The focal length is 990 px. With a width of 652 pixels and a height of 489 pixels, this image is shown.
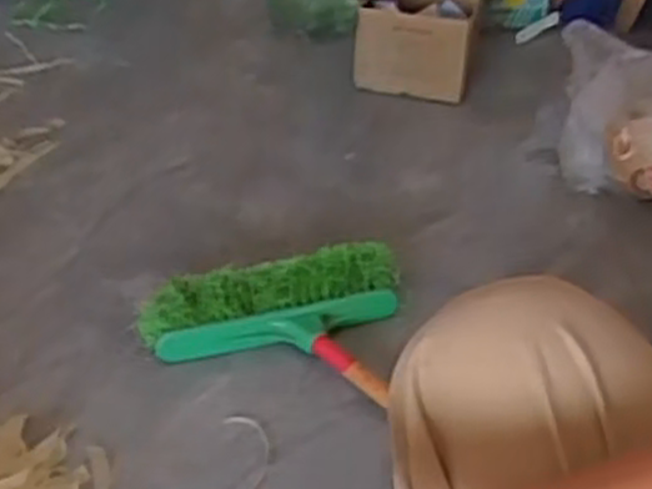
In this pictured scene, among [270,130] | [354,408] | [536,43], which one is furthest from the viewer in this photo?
[536,43]

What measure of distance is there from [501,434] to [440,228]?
81.2cm

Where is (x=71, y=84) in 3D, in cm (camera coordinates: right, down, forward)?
(-38.8, -24.4, 150.4)

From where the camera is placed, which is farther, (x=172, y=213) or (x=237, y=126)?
(x=237, y=126)

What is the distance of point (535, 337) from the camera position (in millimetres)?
444

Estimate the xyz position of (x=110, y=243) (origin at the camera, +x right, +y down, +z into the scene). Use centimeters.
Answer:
(-26.2, 0.0, 119.5)

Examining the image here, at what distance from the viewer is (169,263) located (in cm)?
116.9

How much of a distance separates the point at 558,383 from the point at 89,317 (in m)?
0.76

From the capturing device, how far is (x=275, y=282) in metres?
1.07

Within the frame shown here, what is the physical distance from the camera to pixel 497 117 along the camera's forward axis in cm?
149.7

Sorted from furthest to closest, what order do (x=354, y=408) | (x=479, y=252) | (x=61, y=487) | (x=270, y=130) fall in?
(x=270, y=130)
(x=479, y=252)
(x=354, y=408)
(x=61, y=487)

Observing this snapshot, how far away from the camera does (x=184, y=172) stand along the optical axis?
4.347 feet

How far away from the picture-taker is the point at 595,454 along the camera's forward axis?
0.42m

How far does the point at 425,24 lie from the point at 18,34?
0.69 meters

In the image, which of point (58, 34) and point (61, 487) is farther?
point (58, 34)

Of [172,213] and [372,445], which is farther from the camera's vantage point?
[172,213]

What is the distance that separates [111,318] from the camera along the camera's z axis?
1.10m

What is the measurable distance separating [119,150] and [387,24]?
42.5 cm

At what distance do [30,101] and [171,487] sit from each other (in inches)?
29.58

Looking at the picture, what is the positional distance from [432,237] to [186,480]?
47.2cm

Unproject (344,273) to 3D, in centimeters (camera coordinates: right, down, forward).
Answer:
(2.0, 3.3, 108.5)

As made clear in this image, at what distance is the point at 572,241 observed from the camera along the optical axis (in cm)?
122.0

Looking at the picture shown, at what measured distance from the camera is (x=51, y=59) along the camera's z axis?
156.9 cm
